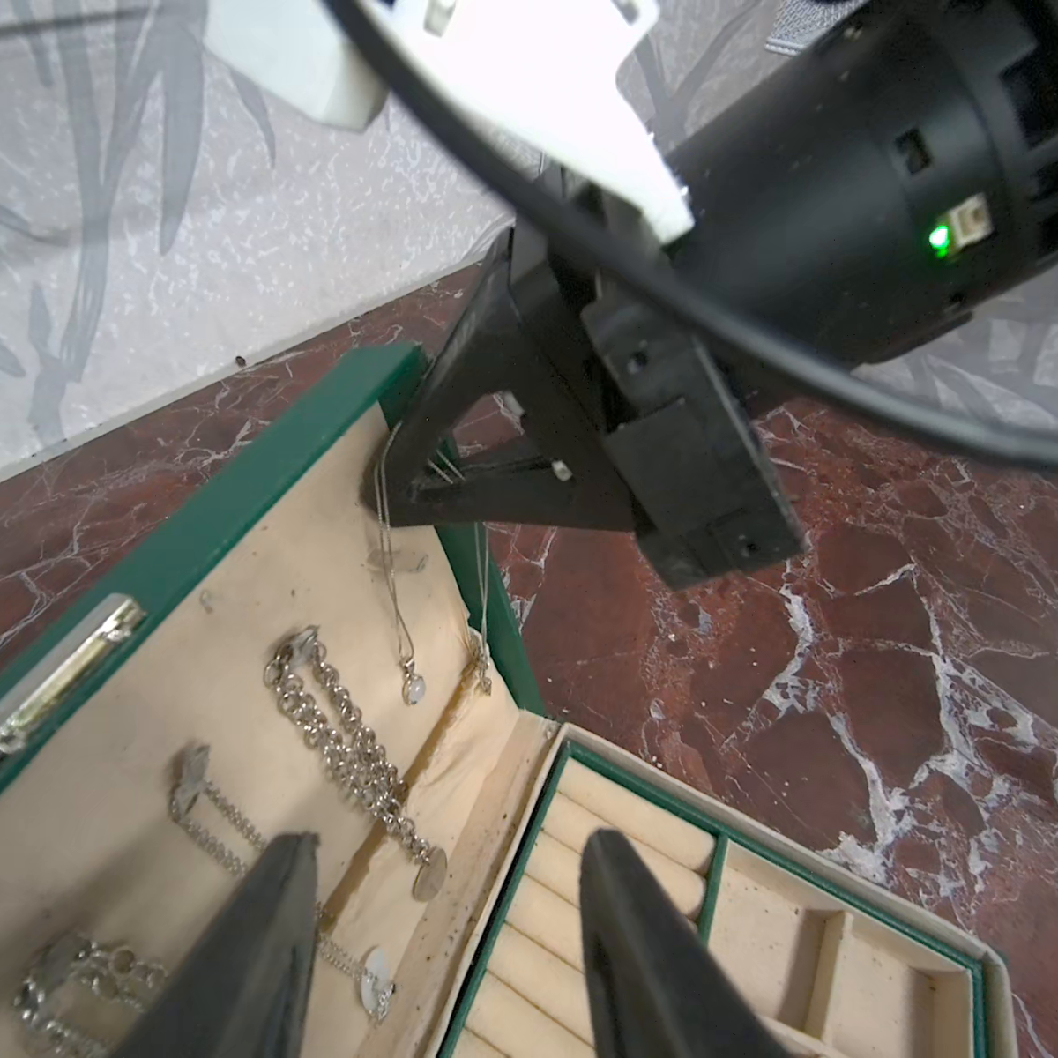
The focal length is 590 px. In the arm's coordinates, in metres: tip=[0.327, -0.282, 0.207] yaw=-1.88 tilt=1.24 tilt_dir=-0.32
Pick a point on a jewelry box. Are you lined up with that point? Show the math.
Jewelry box: at (21, 853)
Where the gripper would land if lowered straight down: (430, 1008)
Error right in the image ≈ -0.078 m
Error up in the image ≈ 0.005 m
Image right, in the arm's axes = (cos(yaw), sin(yaw)) = (cos(-1.88), sin(-1.88)) = (-0.304, -0.953)
Image up, in the arm's axes = (-sin(yaw), cos(yaw)) = (0.953, -0.304)
Move = error right · image right + error up · image up = -0.078 · (-0.304, -0.953) + 0.005 · (0.953, -0.304) = (0.028, 0.073) m
Goal = tip + move = (0.327, -0.282) + (0.028, 0.073) = (0.355, -0.209) m
Distance to move = √(0.028² + 0.073²) = 0.078 m
Lined up (within 0.02 m)? 0.078 ≥ 0.02, so no
